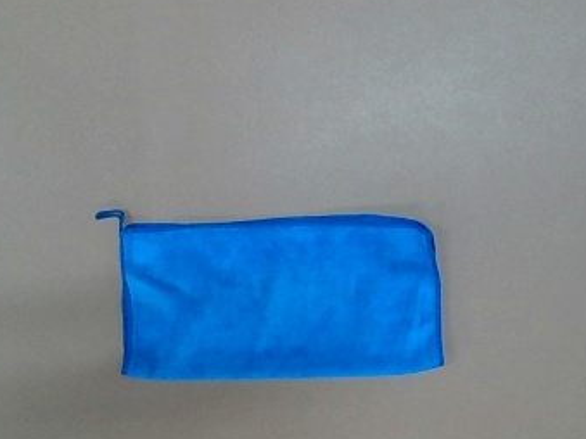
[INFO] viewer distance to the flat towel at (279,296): 63 centimetres.
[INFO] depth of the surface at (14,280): 63 centimetres.
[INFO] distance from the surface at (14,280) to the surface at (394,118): 39 centimetres.
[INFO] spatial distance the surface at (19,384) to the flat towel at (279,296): 26 centimetres.
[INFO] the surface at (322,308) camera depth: 62 centimetres.
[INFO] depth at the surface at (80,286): 63 centimetres.
